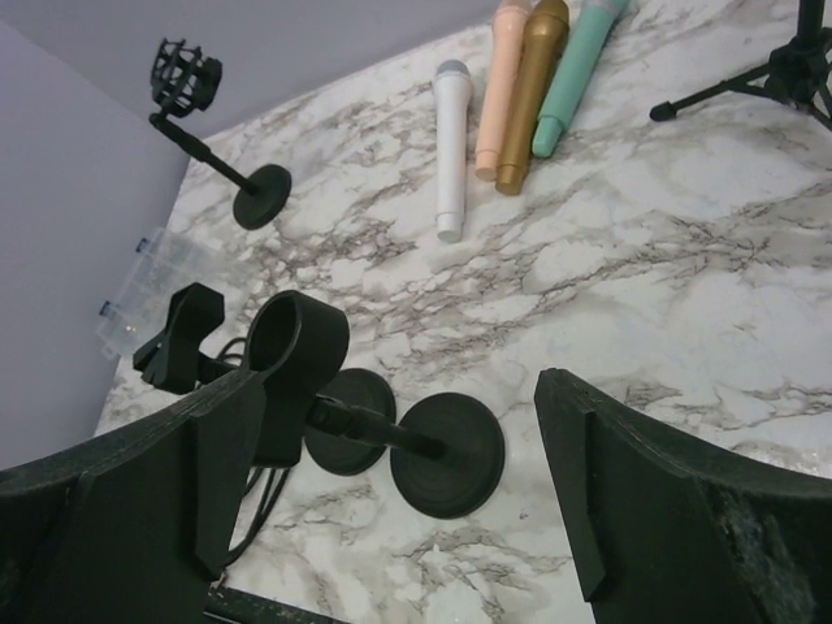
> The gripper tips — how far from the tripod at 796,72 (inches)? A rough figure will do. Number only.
16
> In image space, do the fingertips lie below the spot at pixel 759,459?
no
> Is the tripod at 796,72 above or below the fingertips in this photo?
above
